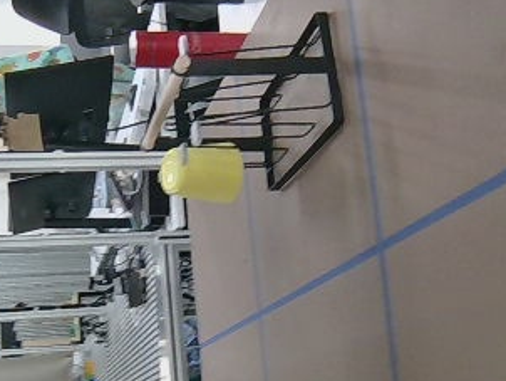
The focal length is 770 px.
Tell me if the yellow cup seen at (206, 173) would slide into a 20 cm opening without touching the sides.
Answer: Yes
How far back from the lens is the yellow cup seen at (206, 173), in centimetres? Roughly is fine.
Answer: 96
